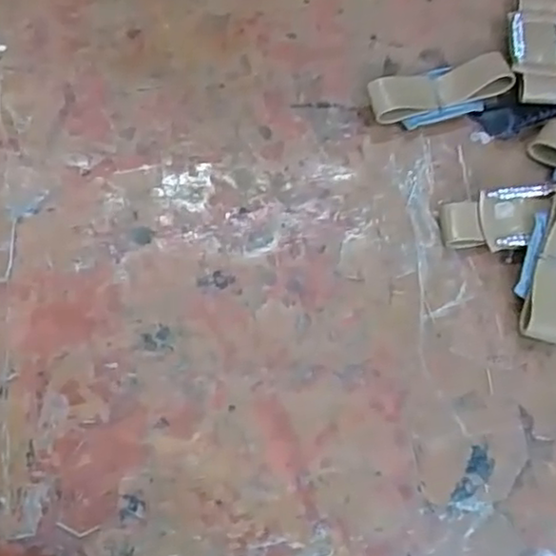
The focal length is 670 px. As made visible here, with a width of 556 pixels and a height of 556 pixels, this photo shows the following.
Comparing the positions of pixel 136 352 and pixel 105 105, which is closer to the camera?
pixel 136 352

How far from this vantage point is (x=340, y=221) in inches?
12.13

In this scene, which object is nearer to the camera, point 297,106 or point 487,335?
point 487,335

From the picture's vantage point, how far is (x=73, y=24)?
0.35 m

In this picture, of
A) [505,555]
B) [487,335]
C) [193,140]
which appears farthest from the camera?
[193,140]

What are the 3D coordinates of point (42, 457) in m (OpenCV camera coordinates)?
(-0.098, 0.075, 0.275)

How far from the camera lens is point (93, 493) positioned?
0.27m

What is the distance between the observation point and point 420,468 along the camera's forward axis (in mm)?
270

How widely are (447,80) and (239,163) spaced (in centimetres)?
10.5

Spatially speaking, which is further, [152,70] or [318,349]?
[152,70]

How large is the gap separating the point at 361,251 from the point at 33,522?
17.8 centimetres

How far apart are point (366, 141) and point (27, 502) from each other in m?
0.22

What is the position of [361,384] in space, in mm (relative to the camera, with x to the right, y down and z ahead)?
(35, 45, 281)

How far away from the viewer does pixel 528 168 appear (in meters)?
0.32

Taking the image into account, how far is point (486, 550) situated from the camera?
0.26 m

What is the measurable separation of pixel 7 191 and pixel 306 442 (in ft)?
0.59

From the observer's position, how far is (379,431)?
10.80 inches

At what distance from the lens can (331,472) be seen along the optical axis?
269mm

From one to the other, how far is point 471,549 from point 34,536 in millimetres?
172

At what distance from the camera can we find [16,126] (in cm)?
32.5

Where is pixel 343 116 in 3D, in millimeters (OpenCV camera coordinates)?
(31, -77, 324)

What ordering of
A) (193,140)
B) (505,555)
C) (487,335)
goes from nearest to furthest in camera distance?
(505,555), (487,335), (193,140)

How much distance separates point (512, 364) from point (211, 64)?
0.660 ft
